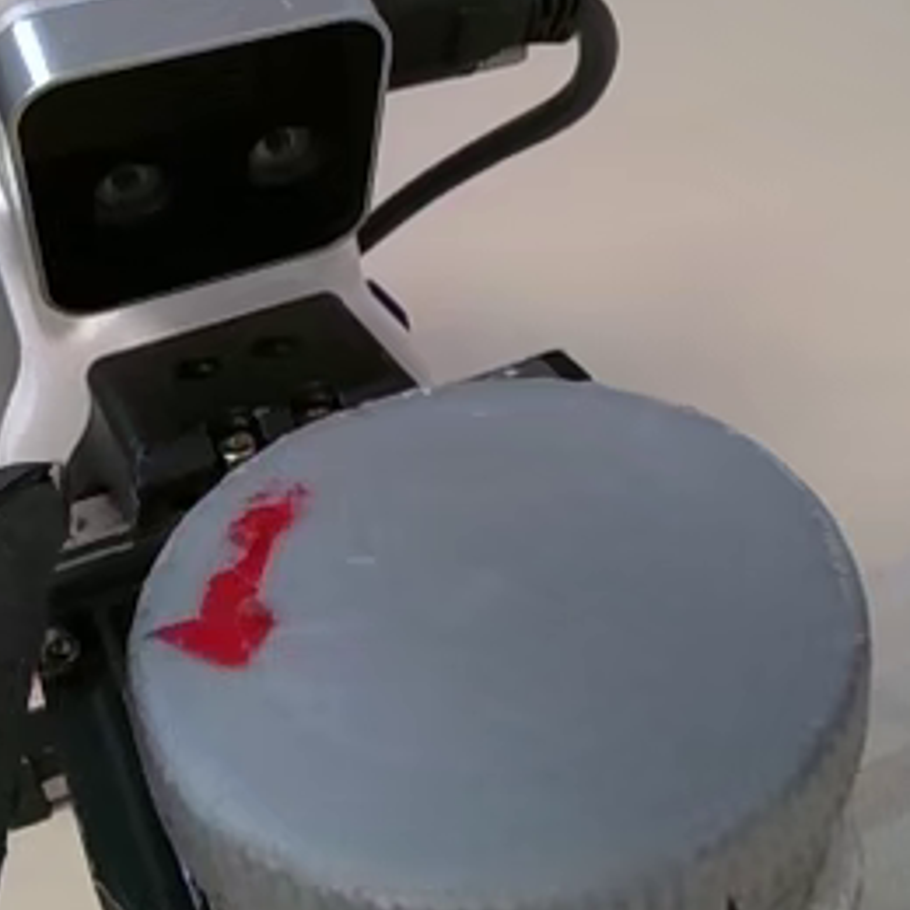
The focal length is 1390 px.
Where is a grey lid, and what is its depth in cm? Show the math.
Location: (537, 729)
Edges: (148, 759), (863, 623)
Apparent size = √((863 − 148)² + (759 − 623)²) = 728 px
Real size ≈ 4.7 cm
Distance from the camera = focal length × real size ÷ apparent size = 1390 × 4.7 ÷ 728 = 9.0 cm
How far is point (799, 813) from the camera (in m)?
0.082
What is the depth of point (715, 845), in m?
0.078
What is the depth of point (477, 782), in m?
0.082
